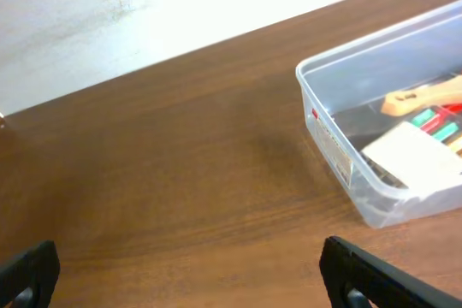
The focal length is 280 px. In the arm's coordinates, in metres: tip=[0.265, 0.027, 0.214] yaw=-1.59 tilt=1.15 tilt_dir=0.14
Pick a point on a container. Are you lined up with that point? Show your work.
Container: pixel (408, 56)
Spot straight below the gripper: below the image
Gap right in the image: about 0.216 m
Gap up in the image: about 0.264 m
Image right, in the arm's axes = (cos(yaw), sin(yaw)) = (cos(-1.59), sin(-1.59)) = (-0.019, -1.000)
Image up, in the arm's axes = (-sin(yaw), cos(yaw)) = (1.000, -0.019)
Move = gap right * image right + gap up * image up = 0.216 * (-0.019, -1.000) + 0.264 * (1.000, -0.019) = (0.260, -0.221) m
Target = tip + move = (0.265, 0.027) + (0.260, -0.221) = (0.525, -0.194) m
Distance to move = sqrt(0.260^2 + (-0.221)^2) = 0.341 m
Lined up (within 0.02 m)? 0.341 >= 0.02, so no
